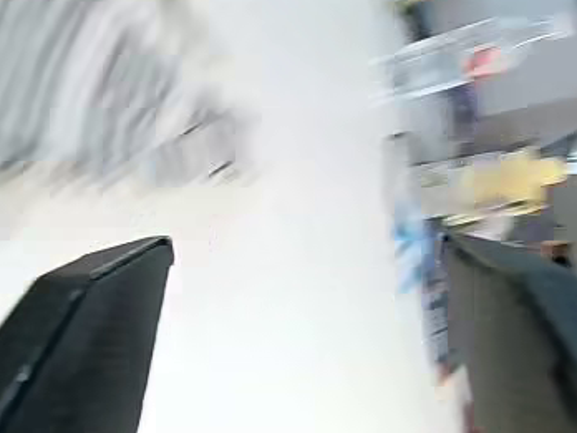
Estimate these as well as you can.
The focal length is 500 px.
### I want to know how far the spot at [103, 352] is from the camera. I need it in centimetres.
7.3 cm.

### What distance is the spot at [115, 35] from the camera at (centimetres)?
19.6 cm.

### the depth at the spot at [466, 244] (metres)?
0.089 m.

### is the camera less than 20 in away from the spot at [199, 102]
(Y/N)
Y.

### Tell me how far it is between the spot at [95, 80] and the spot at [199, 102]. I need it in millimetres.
58 mm.

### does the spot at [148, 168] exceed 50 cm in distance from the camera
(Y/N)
N.

